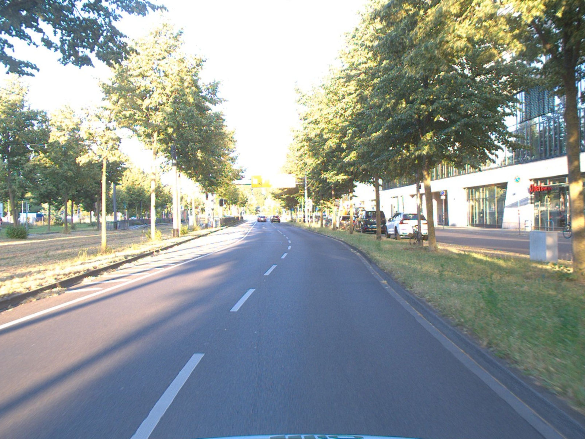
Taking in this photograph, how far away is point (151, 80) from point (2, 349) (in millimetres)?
27763

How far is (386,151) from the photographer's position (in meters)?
25.4

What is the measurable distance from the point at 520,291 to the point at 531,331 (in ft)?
11.0

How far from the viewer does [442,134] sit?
66.0 ft

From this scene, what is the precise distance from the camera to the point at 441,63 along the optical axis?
11.8m

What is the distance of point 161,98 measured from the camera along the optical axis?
96.6 feet

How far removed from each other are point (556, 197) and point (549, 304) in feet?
116

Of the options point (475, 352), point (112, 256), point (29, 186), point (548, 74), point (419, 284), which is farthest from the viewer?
point (29, 186)

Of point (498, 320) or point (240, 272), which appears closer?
point (498, 320)

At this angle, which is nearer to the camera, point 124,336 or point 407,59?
point 124,336

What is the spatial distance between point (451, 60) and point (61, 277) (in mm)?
8970

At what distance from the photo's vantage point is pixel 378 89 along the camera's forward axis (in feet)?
65.6

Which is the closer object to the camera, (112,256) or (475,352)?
(475,352)

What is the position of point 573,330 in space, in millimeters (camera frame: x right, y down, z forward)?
(2786, 1055, 5903)

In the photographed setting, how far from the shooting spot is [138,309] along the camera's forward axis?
934 cm

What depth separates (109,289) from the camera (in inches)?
460

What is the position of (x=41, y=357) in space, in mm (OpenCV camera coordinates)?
(-2632, 1382, 6158)

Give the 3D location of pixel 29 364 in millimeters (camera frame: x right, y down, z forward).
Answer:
(-2670, 1397, 5960)

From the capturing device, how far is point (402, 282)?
1205 centimetres

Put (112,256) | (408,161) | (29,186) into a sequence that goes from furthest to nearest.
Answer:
(29,186), (408,161), (112,256)

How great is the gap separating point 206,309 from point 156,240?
20.9m

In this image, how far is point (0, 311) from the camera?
29.5 ft

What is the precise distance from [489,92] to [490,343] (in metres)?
14.8
